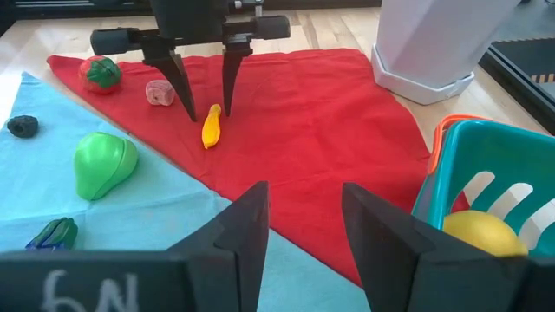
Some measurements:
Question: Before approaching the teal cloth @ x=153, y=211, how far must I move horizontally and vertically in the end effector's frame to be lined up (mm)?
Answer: 121 mm to the left / 79 mm down.

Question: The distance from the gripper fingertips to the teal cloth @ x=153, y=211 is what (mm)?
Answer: 187 mm.

